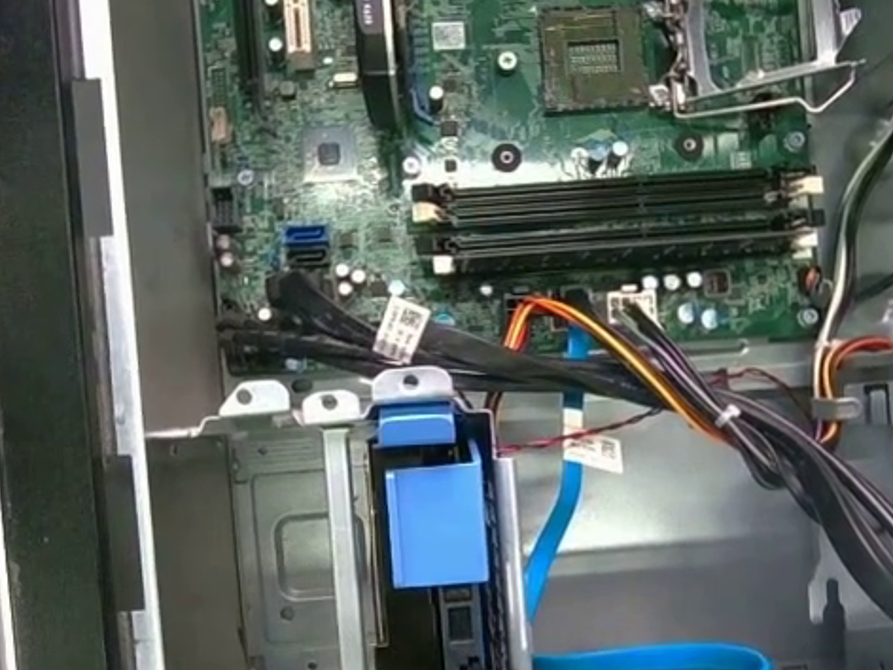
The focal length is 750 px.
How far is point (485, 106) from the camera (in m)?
0.30
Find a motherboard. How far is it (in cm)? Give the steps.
Pixel: (458, 139)
Opposite edges: (207, 151), (808, 151)
Size in the image = 808 - 207 = 601 px
Actual size ≈ 24.7 cm
Distance = focal length · actual size / size in the image = 750 · 24.7 / 601 = 30.8 cm
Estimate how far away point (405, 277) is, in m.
0.30
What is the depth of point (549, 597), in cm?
32.6
